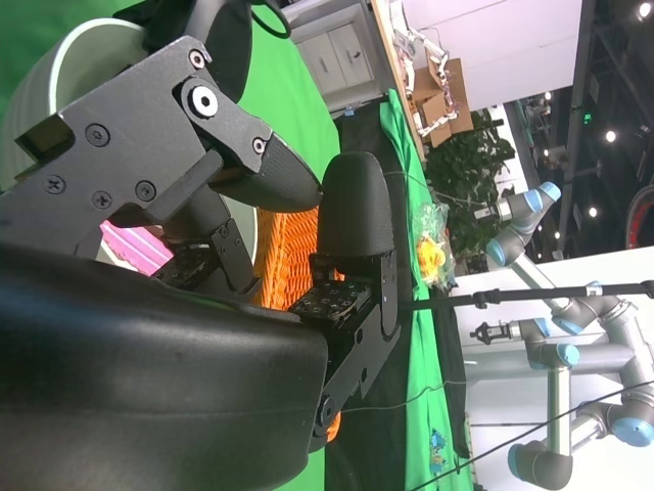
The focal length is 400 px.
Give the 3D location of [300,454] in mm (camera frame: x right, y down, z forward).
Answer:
(-8, 52, 98)

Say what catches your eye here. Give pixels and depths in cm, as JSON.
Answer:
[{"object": "wicker basket", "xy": [291, 256], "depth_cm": 58.4}]

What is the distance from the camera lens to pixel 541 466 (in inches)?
49.73

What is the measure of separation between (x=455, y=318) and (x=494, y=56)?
1.720m

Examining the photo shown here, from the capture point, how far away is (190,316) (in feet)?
0.247

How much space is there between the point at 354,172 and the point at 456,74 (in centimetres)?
244.9

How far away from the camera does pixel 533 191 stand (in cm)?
129.7

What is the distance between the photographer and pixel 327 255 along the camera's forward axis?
14.2 cm

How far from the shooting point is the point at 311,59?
2115 mm

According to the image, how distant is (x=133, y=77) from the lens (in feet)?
0.294

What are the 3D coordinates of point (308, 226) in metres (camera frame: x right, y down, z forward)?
(-0.035, -0.026, 0.576)

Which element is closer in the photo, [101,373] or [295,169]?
[101,373]

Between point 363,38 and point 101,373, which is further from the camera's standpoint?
point 363,38

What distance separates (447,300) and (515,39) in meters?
1.976

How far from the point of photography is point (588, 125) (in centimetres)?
434.4

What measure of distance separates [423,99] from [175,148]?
232.1 centimetres

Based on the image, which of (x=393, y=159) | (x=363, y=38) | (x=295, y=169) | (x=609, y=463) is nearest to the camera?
(x=295, y=169)

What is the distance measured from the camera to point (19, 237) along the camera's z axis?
0.073 m
